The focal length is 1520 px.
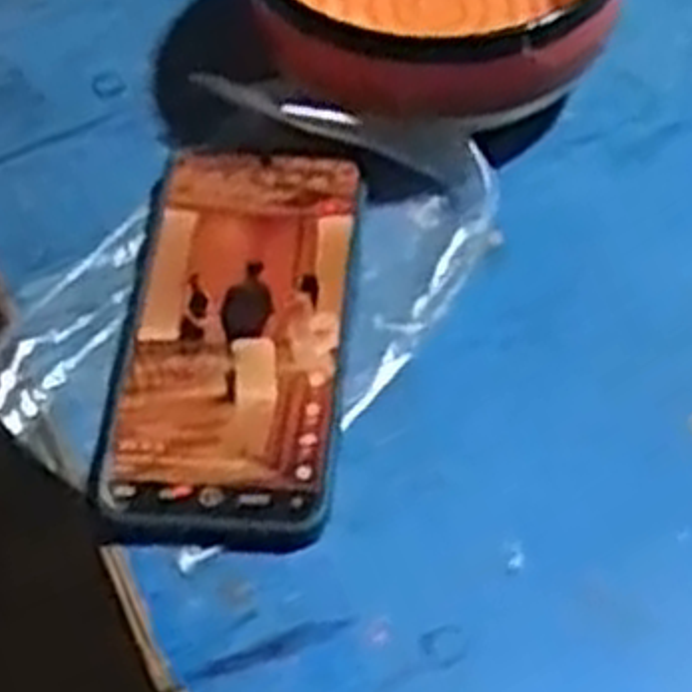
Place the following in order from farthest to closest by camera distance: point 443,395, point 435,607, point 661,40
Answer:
point 661,40 → point 443,395 → point 435,607

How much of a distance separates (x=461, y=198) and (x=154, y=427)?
14.9 cm

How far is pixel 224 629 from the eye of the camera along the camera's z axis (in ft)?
1.57

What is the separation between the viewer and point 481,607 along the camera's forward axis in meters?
0.48

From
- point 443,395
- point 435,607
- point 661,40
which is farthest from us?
point 661,40

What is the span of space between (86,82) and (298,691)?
0.973 ft

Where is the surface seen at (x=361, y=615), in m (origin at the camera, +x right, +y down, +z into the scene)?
(0.005, 0.086, 0.479)

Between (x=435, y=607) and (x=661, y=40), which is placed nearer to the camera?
(x=435, y=607)

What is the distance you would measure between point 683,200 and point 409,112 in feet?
0.37

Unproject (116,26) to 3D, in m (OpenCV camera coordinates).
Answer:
(-0.099, -0.137, 0.660)

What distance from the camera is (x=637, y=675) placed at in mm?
464

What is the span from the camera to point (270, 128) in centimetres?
58.5

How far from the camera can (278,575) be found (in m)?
0.49

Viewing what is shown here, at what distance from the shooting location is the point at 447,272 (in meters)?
0.56

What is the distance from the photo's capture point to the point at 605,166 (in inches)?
23.16

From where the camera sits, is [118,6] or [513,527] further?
[118,6]

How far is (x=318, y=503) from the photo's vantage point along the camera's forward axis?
1.636 feet

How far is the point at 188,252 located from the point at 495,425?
0.434 ft

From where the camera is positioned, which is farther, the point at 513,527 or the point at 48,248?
the point at 48,248

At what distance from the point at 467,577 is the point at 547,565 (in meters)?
0.03

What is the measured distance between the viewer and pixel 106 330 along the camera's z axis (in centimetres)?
54.4

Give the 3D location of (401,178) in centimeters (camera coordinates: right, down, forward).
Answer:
(2.1, -6.4, 57.7)

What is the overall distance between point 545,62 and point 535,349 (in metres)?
0.10
